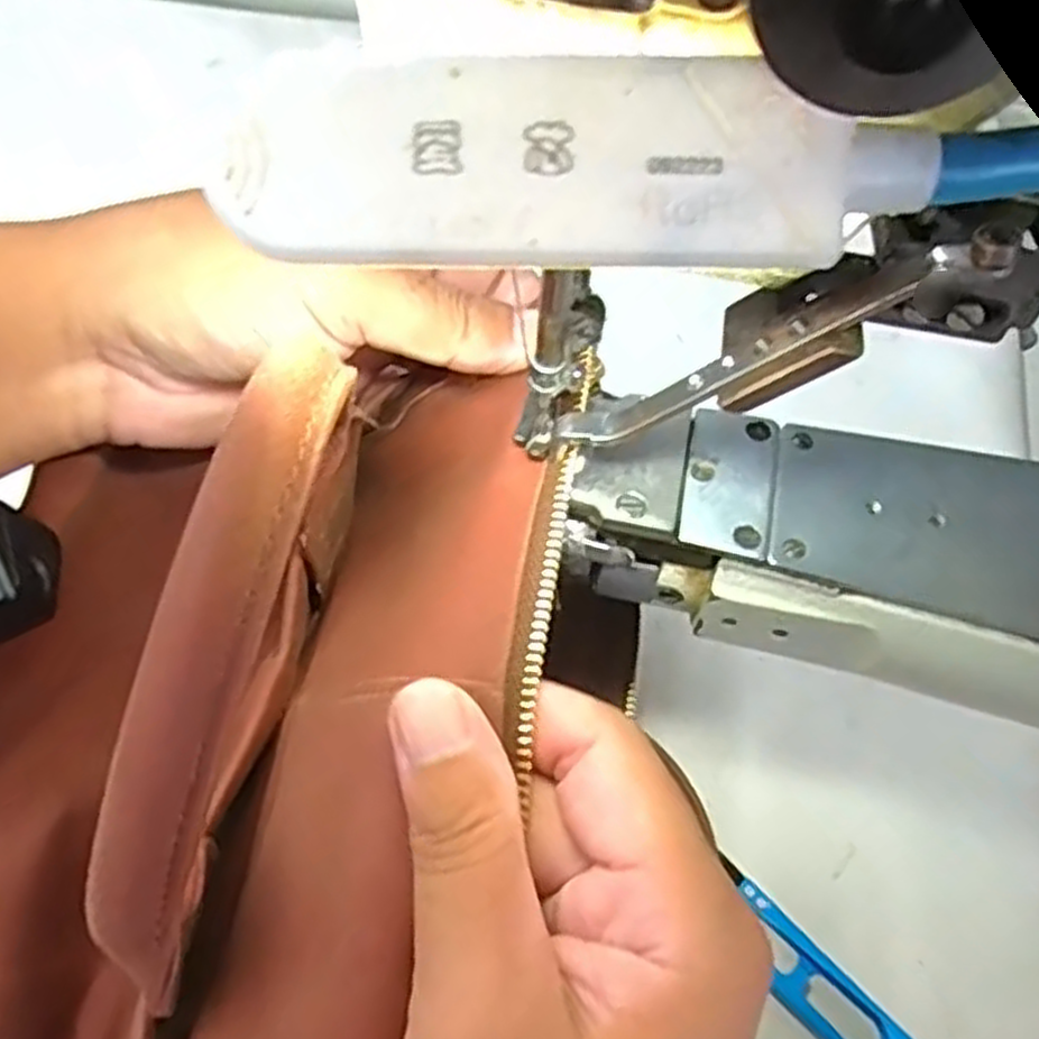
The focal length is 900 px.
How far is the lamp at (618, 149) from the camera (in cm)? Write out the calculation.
Edges: (216, 158), (938, 177)
Physical size ≈ 8.9 cm
Size in the image = √((938 - 216)² + (177 - 158)²) = 722 px
Depth = focal length × physical size / size in the image = 900 × 8.9 / 722 = 11.1 cm
